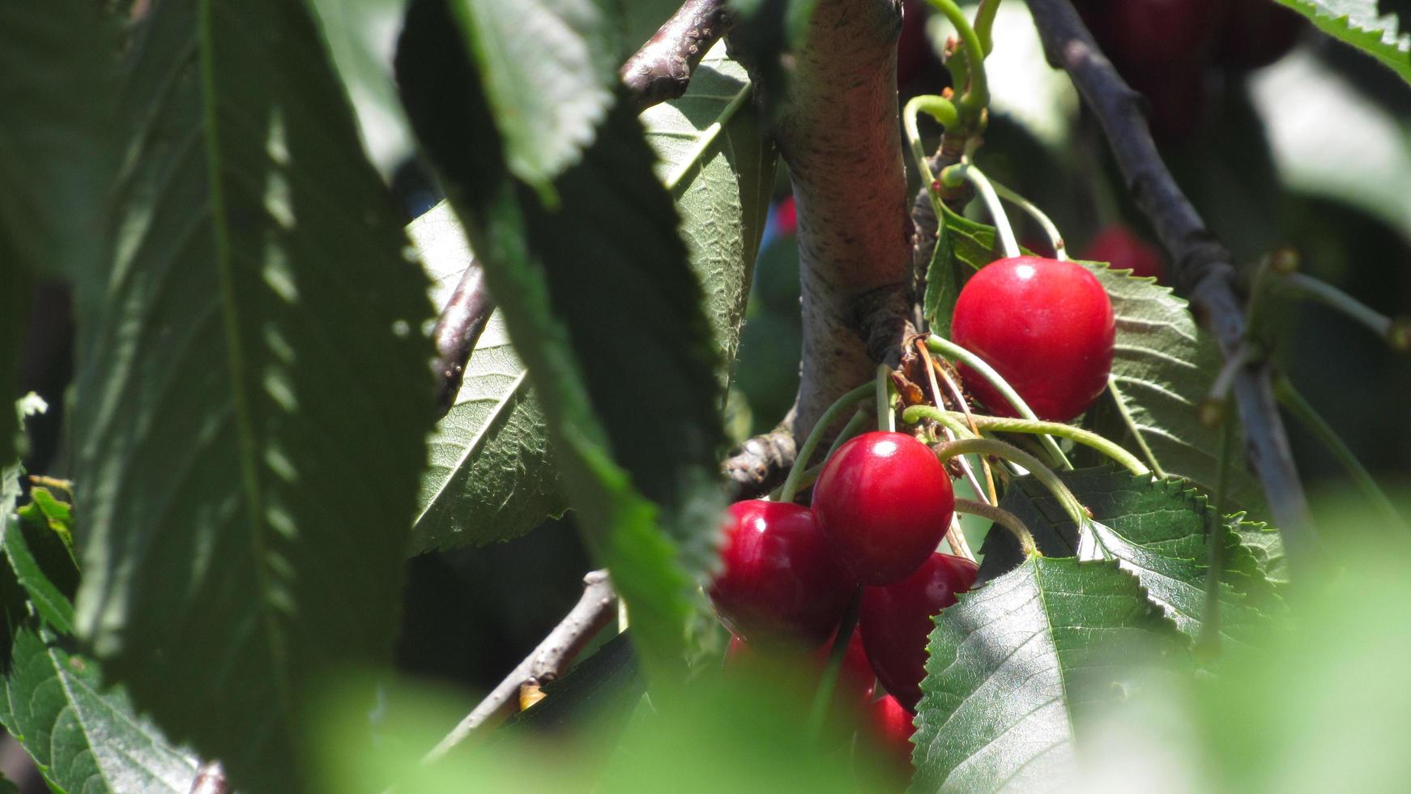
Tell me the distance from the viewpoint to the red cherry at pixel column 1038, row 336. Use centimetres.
That's 21.6 centimetres.
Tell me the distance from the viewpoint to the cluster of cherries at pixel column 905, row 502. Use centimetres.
That's 19.6 centimetres.
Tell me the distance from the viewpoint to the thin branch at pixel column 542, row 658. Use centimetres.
That's 24.9 centimetres.
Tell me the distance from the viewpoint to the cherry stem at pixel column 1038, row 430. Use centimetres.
That's 20.9 centimetres.
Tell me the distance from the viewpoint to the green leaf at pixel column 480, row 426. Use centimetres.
That's 22.9 centimetres.
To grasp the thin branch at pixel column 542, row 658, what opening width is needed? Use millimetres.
The thin branch at pixel column 542, row 658: about 5 millimetres.
